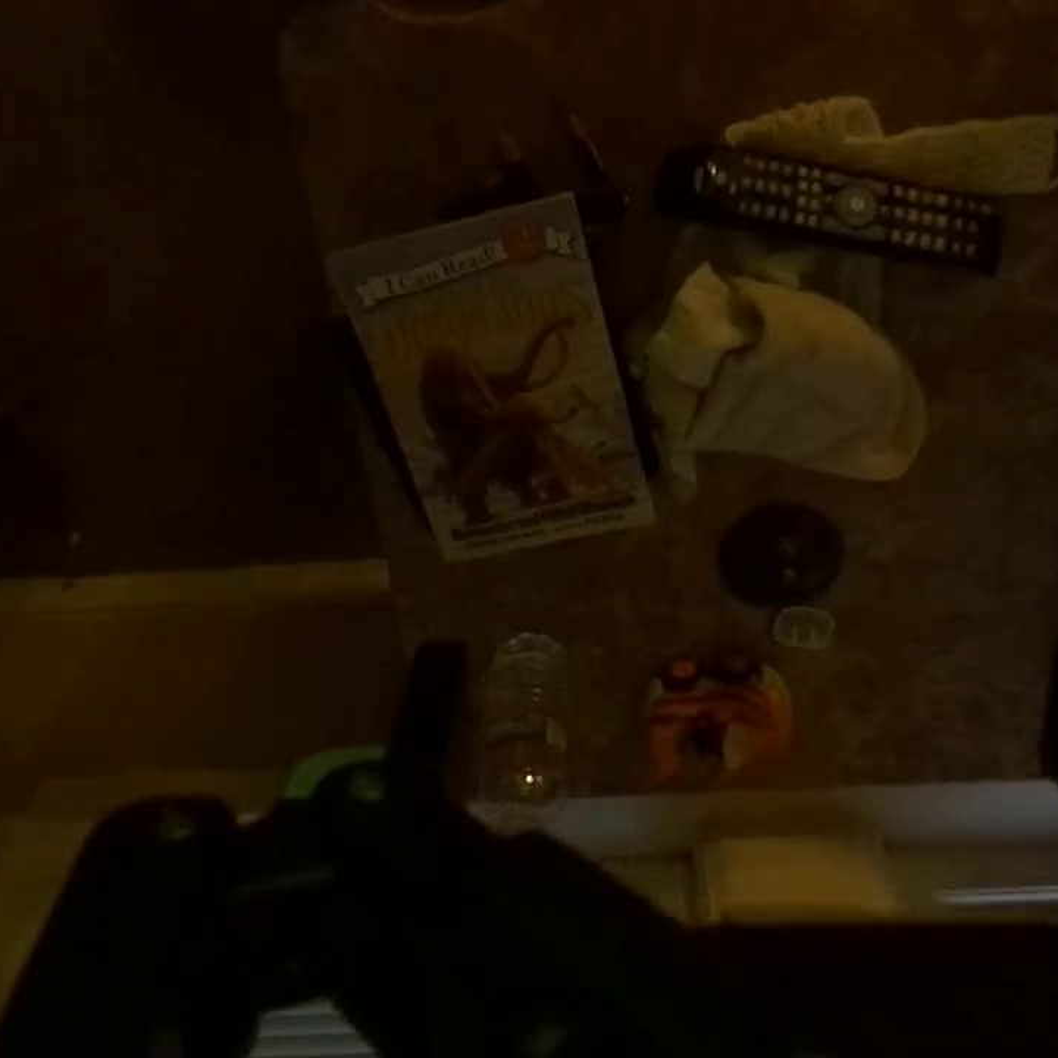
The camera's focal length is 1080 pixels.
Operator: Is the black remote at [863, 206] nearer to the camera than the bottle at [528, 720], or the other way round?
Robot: It looks like the black remote is nearer.
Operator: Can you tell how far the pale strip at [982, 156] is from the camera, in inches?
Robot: 26 inches, roughly.
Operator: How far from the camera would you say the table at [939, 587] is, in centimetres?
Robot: It's roughly 83 centimetres from the lens.
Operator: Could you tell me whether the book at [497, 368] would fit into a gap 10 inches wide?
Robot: Yes
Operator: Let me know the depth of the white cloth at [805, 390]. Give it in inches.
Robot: Somewhere near 27 inches.
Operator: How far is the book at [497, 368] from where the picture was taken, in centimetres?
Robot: It's 68 centimetres away.
